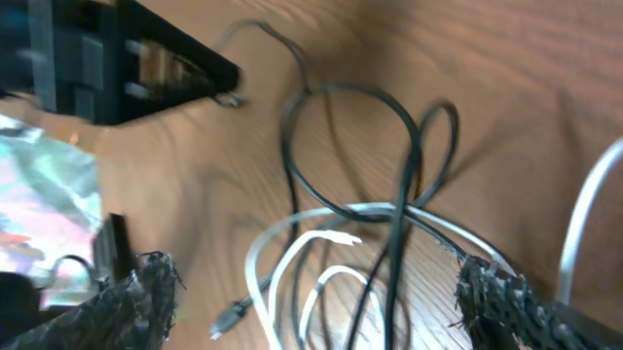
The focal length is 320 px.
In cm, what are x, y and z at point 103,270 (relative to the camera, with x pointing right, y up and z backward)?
(-27.1, -13.0, -41.5)

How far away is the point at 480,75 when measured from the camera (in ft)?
0.697

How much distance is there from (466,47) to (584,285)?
0.165m

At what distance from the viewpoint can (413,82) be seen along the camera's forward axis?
0.245m

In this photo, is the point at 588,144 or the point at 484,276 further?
the point at 588,144

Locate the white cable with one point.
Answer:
(335, 236)

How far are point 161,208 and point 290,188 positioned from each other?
238 mm

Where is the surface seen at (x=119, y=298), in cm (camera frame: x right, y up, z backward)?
(-4.5, -3.0, -7.4)

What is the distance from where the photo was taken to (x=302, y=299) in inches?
9.40

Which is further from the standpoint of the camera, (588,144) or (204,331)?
(204,331)

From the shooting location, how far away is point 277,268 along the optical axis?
0.869ft

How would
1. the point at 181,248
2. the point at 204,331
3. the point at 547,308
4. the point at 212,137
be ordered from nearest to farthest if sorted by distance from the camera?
the point at 547,308 → the point at 204,331 → the point at 181,248 → the point at 212,137

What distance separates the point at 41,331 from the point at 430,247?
184 millimetres

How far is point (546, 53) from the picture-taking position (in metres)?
0.191

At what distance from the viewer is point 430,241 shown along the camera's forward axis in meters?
0.195

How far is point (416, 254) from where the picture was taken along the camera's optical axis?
0.198 meters

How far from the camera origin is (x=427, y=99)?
0.232m
